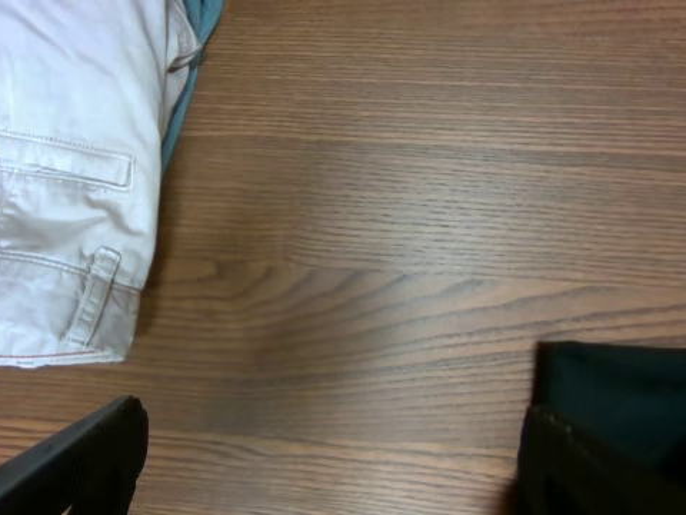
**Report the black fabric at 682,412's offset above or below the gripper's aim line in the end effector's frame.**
down by 16.6 cm

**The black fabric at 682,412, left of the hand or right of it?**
right

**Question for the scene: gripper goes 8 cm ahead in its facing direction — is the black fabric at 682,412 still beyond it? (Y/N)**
Y

